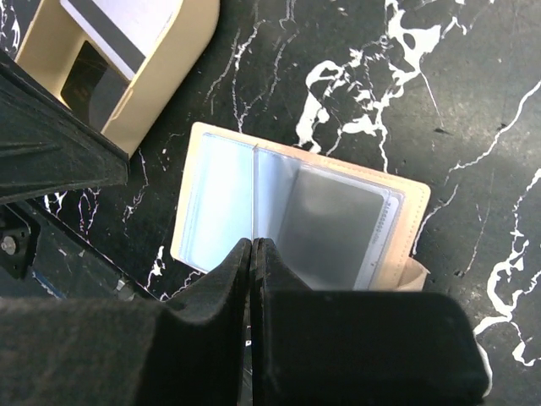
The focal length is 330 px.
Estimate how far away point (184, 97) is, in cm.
23.7
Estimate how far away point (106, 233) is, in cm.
28.6
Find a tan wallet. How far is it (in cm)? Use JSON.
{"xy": [341, 220], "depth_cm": 19.1}
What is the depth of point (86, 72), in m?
0.260
